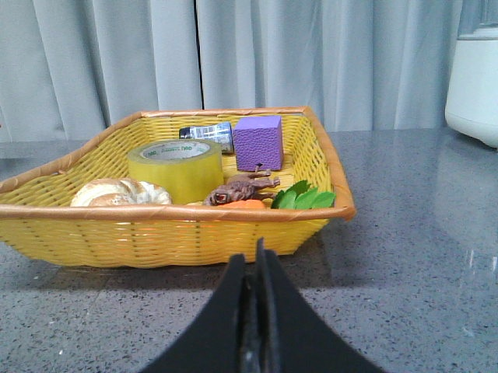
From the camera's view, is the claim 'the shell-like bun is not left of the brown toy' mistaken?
yes
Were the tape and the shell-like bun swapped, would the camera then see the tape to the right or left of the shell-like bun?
left
